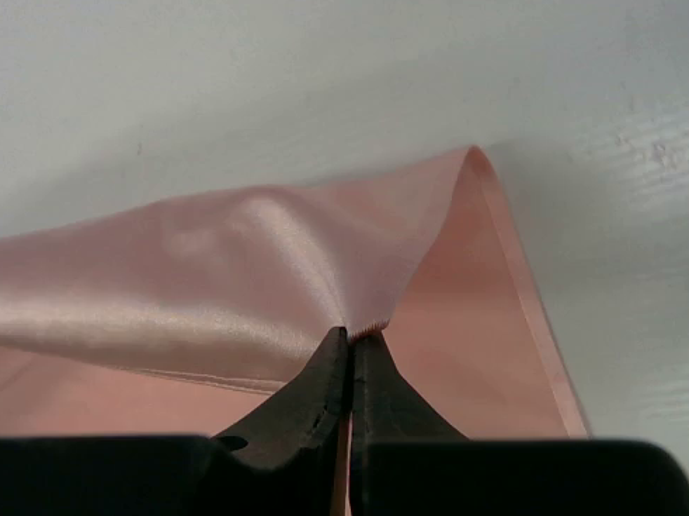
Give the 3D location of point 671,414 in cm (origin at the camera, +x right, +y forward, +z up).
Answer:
(13.8, 22.3, -6.6)

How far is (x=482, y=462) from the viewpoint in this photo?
0.106 ft

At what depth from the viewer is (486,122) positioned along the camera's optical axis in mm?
242

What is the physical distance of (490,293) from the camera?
0.811ft

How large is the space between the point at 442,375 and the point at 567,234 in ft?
0.283

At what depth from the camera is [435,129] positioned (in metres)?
0.251

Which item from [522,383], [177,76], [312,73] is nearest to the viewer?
[522,383]

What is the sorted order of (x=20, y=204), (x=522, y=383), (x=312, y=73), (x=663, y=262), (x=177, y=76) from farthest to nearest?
1. (x=20, y=204)
2. (x=177, y=76)
3. (x=312, y=73)
4. (x=522, y=383)
5. (x=663, y=262)

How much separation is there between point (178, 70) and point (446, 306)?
0.189m

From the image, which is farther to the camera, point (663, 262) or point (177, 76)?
point (177, 76)

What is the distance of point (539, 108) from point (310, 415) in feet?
0.632

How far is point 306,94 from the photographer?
27.5cm

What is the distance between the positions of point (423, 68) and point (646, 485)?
24.2 centimetres

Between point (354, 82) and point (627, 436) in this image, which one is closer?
point (627, 436)

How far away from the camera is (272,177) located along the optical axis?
0.287 metres

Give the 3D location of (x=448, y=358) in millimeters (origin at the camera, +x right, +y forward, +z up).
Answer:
(49, 258, -47)

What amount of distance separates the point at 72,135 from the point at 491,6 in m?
0.248

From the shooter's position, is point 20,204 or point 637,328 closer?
point 637,328

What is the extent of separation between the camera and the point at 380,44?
25.7 centimetres

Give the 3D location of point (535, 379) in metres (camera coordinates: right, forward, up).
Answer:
(0.086, 0.244, -0.055)

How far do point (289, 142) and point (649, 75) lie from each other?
0.164 metres

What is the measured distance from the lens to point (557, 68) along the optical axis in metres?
0.228

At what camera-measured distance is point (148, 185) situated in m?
0.319
